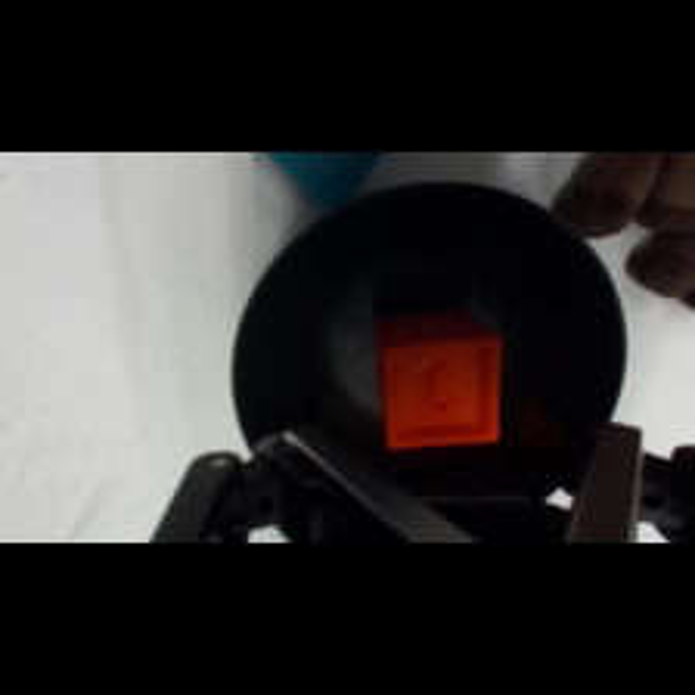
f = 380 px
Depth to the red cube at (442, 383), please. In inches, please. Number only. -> 7
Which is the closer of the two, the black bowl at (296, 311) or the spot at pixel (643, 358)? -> black bowl at (296, 311)
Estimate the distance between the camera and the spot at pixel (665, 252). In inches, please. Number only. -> 8
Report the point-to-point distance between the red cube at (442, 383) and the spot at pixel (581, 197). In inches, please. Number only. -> 5
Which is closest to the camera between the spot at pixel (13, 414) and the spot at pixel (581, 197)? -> spot at pixel (581, 197)
